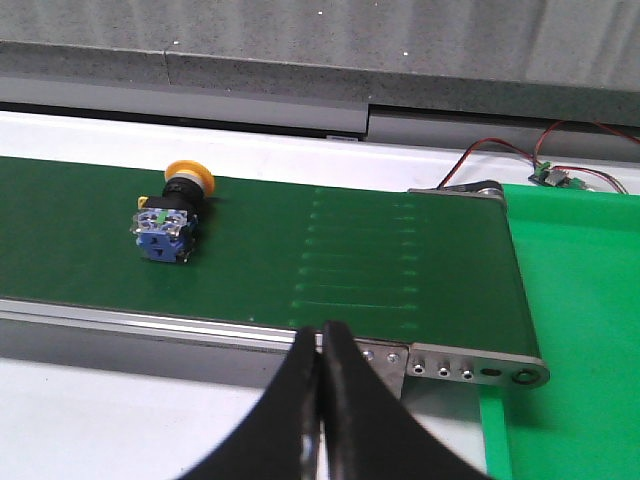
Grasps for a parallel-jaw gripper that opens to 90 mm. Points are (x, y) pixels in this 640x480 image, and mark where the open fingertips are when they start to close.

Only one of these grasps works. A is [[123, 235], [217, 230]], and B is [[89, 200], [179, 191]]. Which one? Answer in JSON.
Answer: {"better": "A", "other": "finger_hits_object"}

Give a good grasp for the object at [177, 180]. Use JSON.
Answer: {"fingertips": [[131, 217], [219, 221]]}

